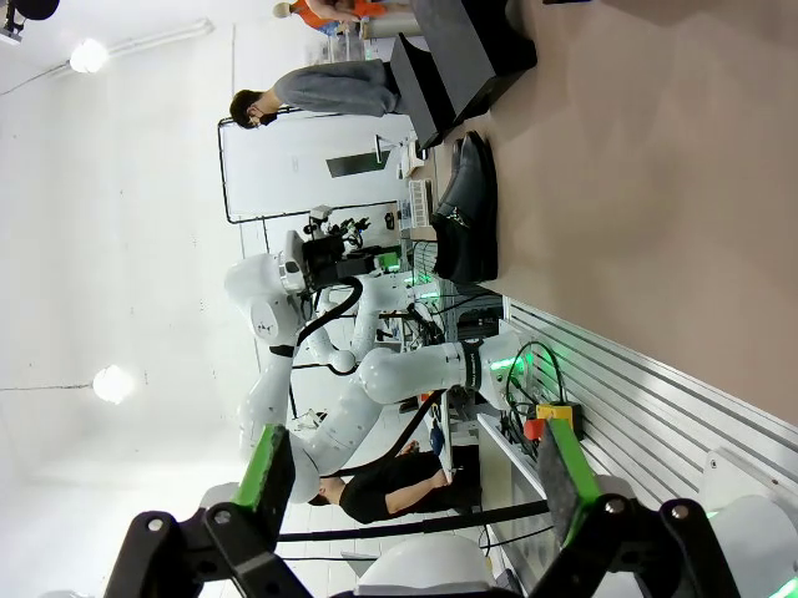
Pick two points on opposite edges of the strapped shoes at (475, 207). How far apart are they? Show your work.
Actual span ≈ 10.5 cm
Edges: (438, 207), (496, 207)
Apparent span = 496 - 438 = 58 px
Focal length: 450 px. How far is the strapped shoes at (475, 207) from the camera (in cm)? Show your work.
Distance = focal length · actual span / apparent span = 450 · 10.5 / 58 = 81.5 cm
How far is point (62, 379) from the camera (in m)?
4.36
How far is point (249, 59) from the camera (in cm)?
473.3
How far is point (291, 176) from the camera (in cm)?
455.8
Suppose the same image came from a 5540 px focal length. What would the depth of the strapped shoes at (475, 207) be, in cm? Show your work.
Distance = focal length · actual span / apparent span = 5540 · 10.5 / 58 = 1002.9 cm
